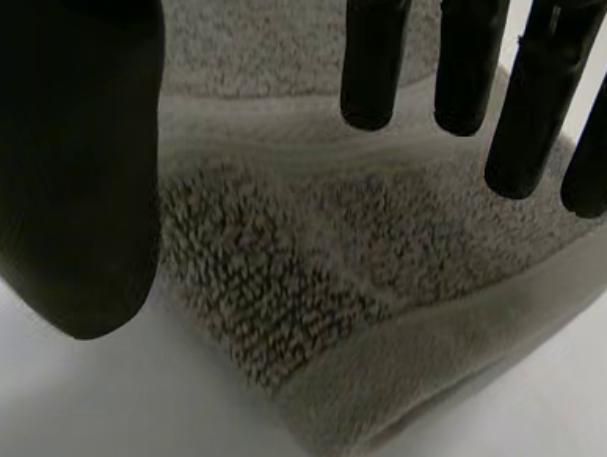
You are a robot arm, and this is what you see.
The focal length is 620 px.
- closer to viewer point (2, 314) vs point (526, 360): Point (2, 314).
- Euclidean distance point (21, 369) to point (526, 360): 19cm.
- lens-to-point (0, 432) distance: 18cm.
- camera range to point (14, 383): 18cm.
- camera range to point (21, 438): 18cm.
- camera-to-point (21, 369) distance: 19cm.
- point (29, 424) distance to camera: 18cm.
